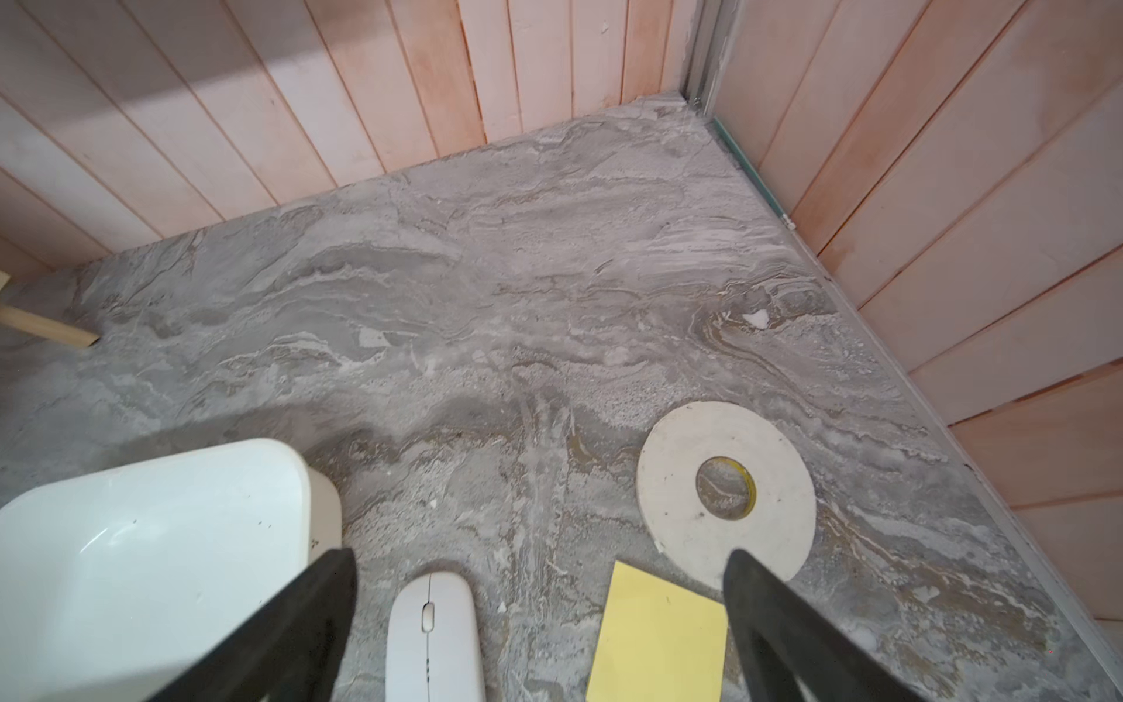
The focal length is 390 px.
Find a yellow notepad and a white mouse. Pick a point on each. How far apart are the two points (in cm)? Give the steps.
Yellow notepad: at (661, 644), depth: about 25.2 cm
White mouse: at (434, 666), depth: about 24.3 cm
Gap across the image: about 14.3 cm
Depth gap = 25.2 - 24.3 = 0.9 cm
Distance = sqrt(gap across the image^2 + depth gap^2) = sqrt(14.3^2 + 0.9^2) = 14.3 cm
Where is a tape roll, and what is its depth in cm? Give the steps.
Pixel: (699, 432)
Edge pixels: (639, 505), (811, 481)
Span in pixels = sqrt((811 - 639)^2 + (505 - 481)^2) = 174 px
True span: about 12.5 cm
Distance = focal length * true span / span in pixels = 390 * 12.5 / 174 = 28.0 cm
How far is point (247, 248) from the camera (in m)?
0.459
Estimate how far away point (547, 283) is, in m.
0.395
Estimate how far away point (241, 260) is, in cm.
45.1
